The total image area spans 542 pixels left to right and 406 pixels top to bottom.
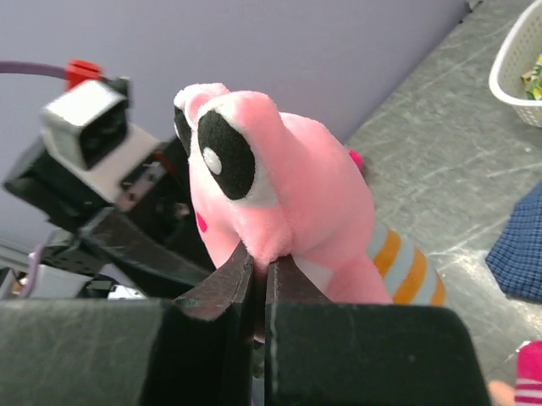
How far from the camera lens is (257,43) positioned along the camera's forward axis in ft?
2.04

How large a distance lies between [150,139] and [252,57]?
17.53 inches

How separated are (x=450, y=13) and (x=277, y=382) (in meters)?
0.94

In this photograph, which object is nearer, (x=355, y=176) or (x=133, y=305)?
(x=133, y=305)

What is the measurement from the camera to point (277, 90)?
68.1 cm

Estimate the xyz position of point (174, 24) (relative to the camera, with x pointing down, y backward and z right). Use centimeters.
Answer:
(-29.6, -55.4, -17.4)

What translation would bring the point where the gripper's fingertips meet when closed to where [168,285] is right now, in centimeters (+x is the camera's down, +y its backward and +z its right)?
(3.4, -5.8, -6.3)

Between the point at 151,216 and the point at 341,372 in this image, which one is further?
the point at 151,216

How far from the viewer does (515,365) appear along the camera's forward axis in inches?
15.25

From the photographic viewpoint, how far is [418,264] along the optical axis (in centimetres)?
18.3

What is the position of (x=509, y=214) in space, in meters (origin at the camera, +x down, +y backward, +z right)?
(0.019, -0.472, 0.332)

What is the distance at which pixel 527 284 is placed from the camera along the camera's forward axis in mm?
396

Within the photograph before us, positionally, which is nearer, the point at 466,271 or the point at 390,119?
the point at 466,271

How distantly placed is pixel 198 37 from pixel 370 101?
41.4cm

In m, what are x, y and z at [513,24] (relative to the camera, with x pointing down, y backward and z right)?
(-0.340, -0.632, 0.453)

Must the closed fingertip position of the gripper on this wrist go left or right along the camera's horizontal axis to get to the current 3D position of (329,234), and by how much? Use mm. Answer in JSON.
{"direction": "right", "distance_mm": 25}

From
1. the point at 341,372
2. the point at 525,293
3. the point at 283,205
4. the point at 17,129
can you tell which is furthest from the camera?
the point at 17,129

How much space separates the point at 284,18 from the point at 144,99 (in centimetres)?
30.0

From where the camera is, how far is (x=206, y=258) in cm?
25.1

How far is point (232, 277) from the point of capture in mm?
94

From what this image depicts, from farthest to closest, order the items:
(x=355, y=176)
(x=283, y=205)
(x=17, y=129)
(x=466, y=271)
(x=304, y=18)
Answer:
(x=304, y=18), (x=17, y=129), (x=466, y=271), (x=355, y=176), (x=283, y=205)

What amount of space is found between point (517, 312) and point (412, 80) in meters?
0.52

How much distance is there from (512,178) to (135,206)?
523 mm

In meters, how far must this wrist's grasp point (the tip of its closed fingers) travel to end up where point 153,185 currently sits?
0.12

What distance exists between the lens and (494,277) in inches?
16.60

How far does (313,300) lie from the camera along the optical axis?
3.03 inches

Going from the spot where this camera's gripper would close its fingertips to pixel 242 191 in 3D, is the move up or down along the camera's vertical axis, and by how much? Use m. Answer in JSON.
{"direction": "up", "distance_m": 0.022}
